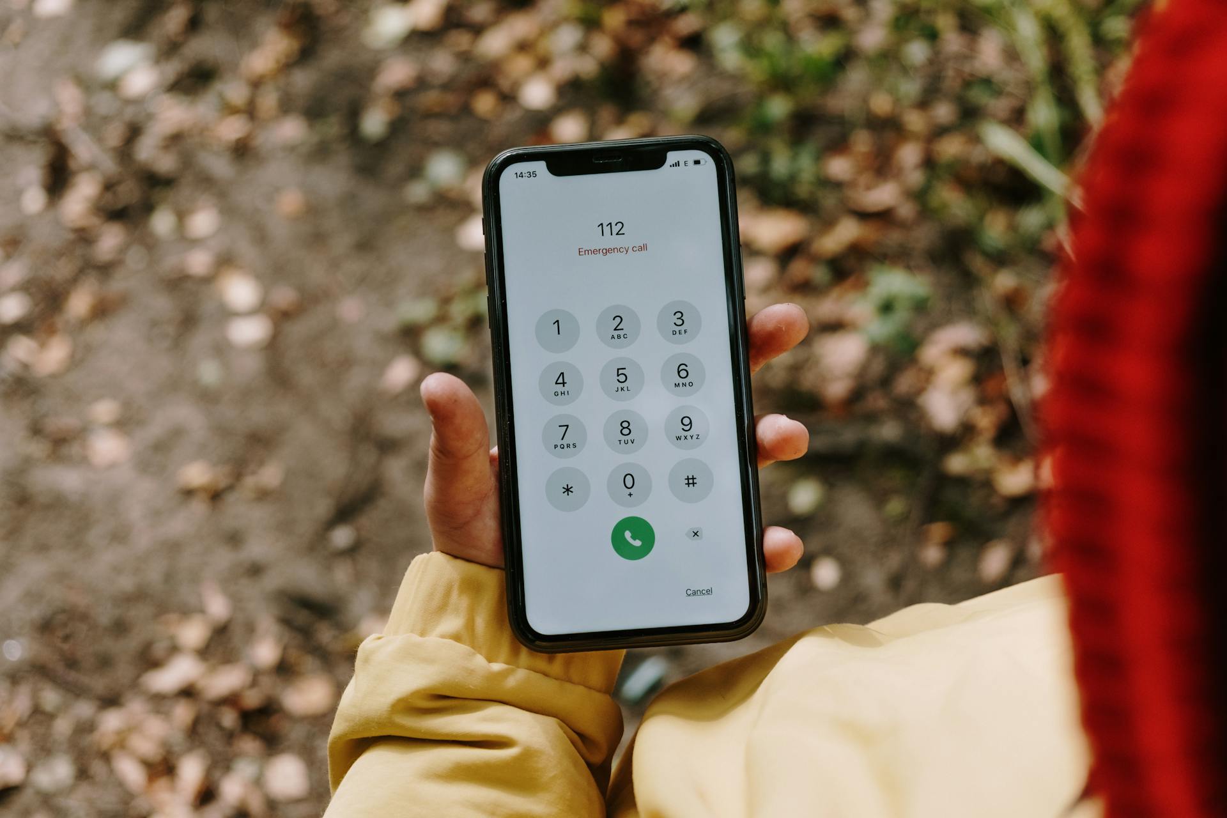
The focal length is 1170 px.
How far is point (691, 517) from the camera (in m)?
0.343
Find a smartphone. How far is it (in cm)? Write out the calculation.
Location: (622, 393)
Edge pixels: (604, 144), (641, 644)
Size in pixels = sqrt((641 - 604)**2 + (644 - 144)**2) = 501 px
Actual size ~ 14.8 cm
Distance = focal length * actual size / size in pixels = 1170 * 14.8 / 501 = 34.6 cm
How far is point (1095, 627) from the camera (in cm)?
19.5
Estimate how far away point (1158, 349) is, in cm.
18.5
